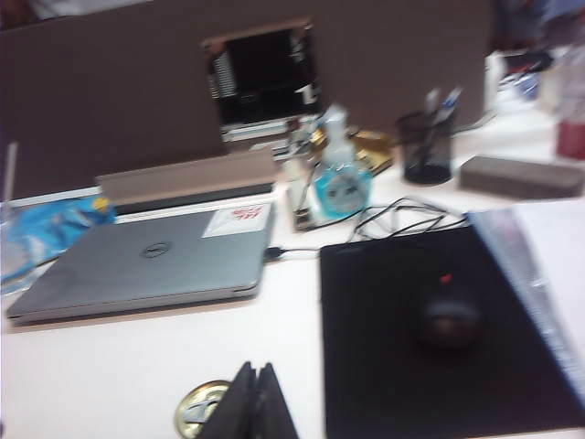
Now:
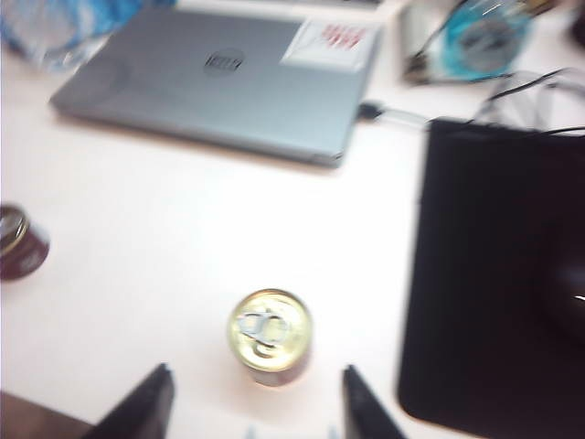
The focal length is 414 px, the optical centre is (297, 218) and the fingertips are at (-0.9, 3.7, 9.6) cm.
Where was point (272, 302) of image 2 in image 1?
[209, 392]
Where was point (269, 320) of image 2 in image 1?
[209, 406]
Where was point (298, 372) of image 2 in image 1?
out of view
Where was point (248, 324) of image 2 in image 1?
[192, 414]
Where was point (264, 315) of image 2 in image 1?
[204, 404]
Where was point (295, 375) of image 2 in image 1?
out of view
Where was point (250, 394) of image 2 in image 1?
out of view
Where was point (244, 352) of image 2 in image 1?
[189, 434]
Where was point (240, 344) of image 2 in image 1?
[186, 430]
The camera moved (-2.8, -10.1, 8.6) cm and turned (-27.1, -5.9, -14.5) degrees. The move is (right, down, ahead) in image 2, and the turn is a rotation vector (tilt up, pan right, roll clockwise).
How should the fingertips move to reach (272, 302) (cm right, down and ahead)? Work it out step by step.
In image 1: (209, 392)
Lens distortion: small
Corrected for the turn = (209, 392) rotated by (27.1, 5.9, 14.5) degrees = (244, 168)
Parallax in y = 168 - 302 = -134 px
Pixels from centre = 168 - 218 = -50 px
Depth = (focal length * move down - pixels from centre * move ahead) / parallax = (414 * (-10.1) - (-50) * 8.6) / (-134) = (-4181.4 - (-430)) / (-134) = -3751.4 / (-134) = 28.0 cm
Right of the camera = (x - centre x) * depth / focal length = (272 - 297) * 28.0 / 414 = -1.7 cm
Down from the camera = (y - centre y) * depth / focal length = (302 - 218) * 28.0 / 414 = 5.7 cm
Offset = (right, down, depth) - fingertips = (-1.7, 5.7, 28.0) - (-0.9, 3.7, 9.6) = (-0.8, 2.0, 18.4) cm
Would closing now pinch that exact spot? no
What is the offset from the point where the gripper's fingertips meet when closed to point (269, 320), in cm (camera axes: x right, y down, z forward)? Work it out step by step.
In image 1: (209, 406)
Lens distortion: small
Corrected for the turn = (209, 406) rotated by (27.1, 5.9, 14.5) degrees = (242, 179)
Parallax in y = 179 - 320 = -141 px
Pixels from centre = 179 - 218 = -39 px
Depth = (focal length * move down - pixels from centre * move ahead) / parallax = (414 * (-10.1) - (-39) * 8.6) / (-141) = (-4181.4 - (-335.4)) / (-141) = -3846 / (-141) = 27.3 cm
Right of the camera = (x - centre x) * depth / focal length = (269 - 297) * 27.3 / 414 = -1.8 cm
Down from the camera = (y - centre y) * depth / focal length = (320 - 218) * 27.3 / 414 = 6.7 cm
Offset = (right, down, depth) - fingertips = (-1.8, 6.7, 27.3) - (-0.9, 3.7, 9.6) = (-0.9, 3.0, 17.7) cm
Would closing now pinch that exact spot? no
